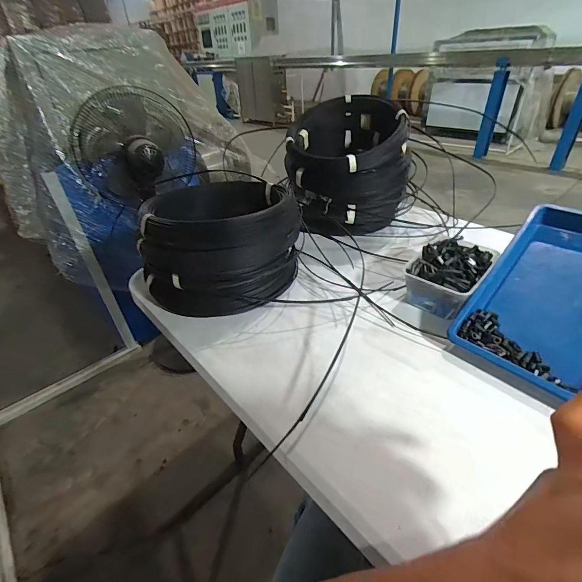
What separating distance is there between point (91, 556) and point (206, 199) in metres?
1.110

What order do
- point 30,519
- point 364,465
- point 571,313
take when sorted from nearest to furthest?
point 364,465, point 571,313, point 30,519

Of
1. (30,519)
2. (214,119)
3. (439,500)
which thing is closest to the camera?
(439,500)

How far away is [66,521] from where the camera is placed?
1008 mm

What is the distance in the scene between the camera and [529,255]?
1.908 ft

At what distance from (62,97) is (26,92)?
0.319 ft

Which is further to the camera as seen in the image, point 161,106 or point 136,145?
point 161,106

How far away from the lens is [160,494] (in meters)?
1.137

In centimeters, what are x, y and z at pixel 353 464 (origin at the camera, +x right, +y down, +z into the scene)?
(7.3, 20.3, 39.1)

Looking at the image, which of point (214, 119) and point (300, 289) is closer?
point (300, 289)

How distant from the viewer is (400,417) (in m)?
0.433

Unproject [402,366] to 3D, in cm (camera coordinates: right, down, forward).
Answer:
(16.9, 11.4, 50.6)

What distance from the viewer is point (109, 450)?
46.62 inches

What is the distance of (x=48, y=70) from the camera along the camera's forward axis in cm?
98.2

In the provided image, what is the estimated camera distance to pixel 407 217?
2.887 feet

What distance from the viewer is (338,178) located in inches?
28.26

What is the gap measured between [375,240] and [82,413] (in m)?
1.290

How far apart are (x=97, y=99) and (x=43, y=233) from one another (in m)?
0.505

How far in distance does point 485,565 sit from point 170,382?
4.554ft

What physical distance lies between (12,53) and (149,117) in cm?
37.3

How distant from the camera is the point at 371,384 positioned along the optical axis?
0.478 m

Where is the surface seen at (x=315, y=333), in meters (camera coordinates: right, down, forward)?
(0.043, 0.073, 0.573)
